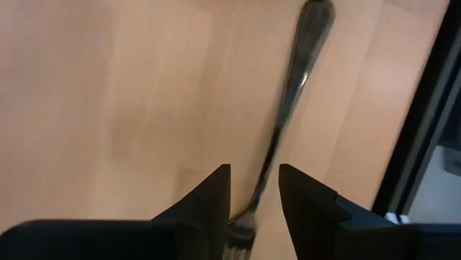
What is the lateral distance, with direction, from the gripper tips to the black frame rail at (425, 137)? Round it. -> 13 cm right.
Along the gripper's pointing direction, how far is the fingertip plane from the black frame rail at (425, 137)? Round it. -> 7 cm.
